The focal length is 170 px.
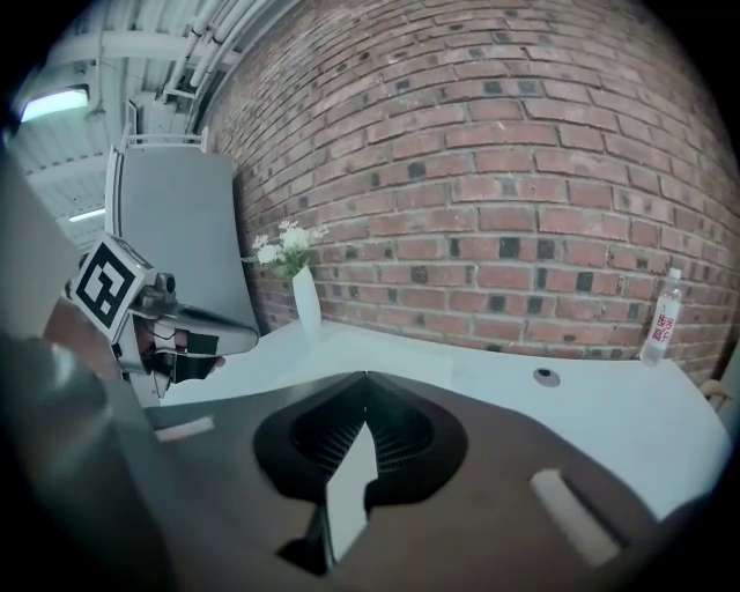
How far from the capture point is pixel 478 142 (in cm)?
25.0

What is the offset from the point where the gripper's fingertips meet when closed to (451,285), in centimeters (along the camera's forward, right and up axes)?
(26.1, 19.1, 6.4)

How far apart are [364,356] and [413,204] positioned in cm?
37.4

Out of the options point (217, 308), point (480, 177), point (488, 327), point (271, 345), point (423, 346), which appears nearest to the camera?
point (480, 177)

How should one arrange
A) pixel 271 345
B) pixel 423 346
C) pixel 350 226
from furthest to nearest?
pixel 271 345, pixel 350 226, pixel 423 346

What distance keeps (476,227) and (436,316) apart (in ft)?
0.721

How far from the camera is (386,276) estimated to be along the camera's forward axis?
443mm

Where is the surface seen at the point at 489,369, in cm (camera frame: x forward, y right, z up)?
(30.3, 25.2, -16.5)

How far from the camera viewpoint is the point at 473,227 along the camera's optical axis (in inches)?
12.24

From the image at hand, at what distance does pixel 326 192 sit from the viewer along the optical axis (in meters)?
0.459

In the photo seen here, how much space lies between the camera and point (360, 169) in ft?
1.281

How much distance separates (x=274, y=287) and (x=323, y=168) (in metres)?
0.541

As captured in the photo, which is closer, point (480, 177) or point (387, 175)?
point (480, 177)

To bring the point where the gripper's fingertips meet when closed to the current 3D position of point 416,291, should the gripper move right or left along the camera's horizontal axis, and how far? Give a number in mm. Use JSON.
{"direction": "right", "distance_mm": 123}

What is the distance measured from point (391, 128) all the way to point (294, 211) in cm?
39.5

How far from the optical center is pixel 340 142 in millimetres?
391

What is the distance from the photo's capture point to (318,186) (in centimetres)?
47.0

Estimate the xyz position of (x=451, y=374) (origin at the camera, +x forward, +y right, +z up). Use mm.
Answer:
(321, 171, -173)

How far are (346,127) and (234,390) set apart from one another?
72.9cm

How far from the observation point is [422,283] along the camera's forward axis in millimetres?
401

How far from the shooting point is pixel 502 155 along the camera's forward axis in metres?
0.237

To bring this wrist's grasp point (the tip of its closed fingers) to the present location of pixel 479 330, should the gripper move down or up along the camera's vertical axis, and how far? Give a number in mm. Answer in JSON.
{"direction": "down", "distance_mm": 40}

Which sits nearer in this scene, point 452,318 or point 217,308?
point 452,318

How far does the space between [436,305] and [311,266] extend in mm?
412

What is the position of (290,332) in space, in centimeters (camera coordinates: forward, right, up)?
(55.1, -26.2, -14.2)

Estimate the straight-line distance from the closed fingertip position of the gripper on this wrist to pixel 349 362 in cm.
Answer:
31.9

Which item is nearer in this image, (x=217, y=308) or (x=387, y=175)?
(x=387, y=175)
